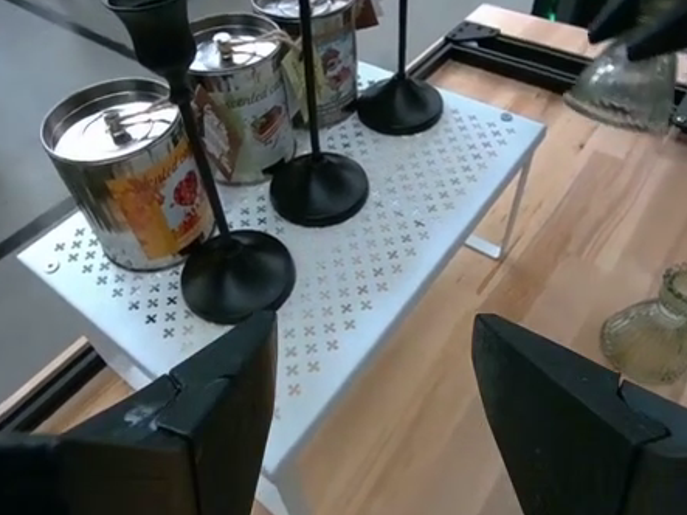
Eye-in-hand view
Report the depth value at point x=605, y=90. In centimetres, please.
Estimated at 33.9 cm.
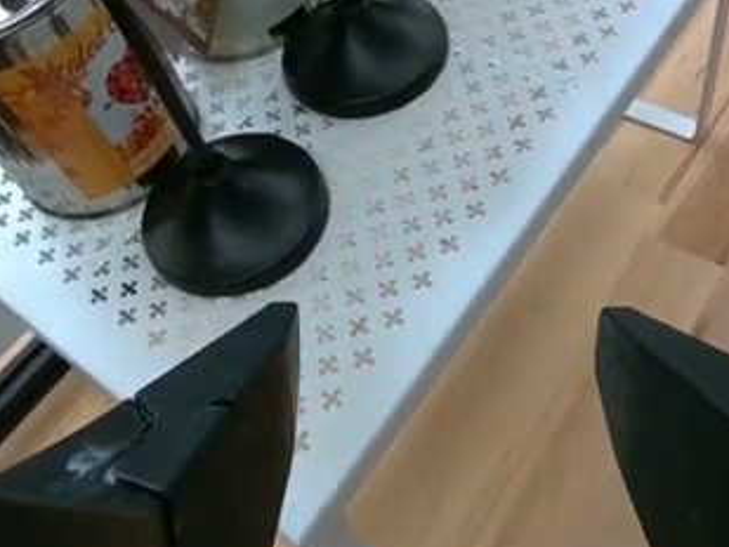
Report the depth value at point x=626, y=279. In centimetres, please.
Estimated at 40.8 cm.
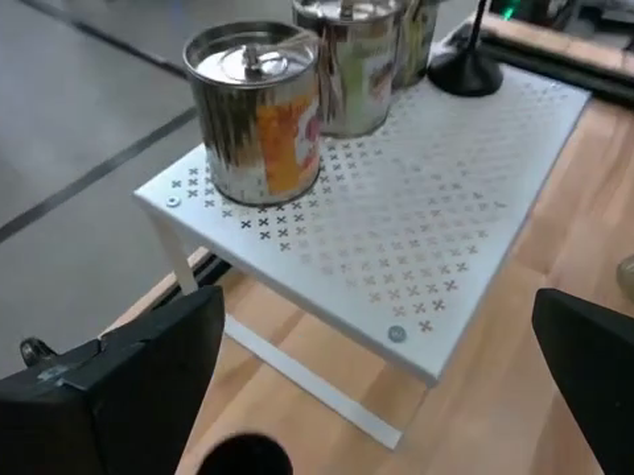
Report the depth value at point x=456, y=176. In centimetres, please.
Estimated at 30.7 cm.
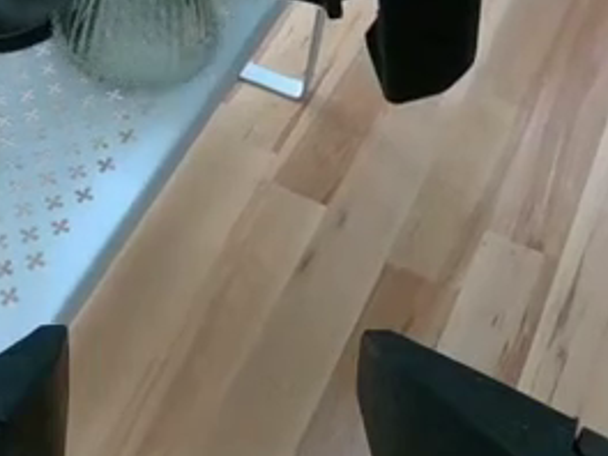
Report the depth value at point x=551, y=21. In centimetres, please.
Estimated at 59.3 cm.
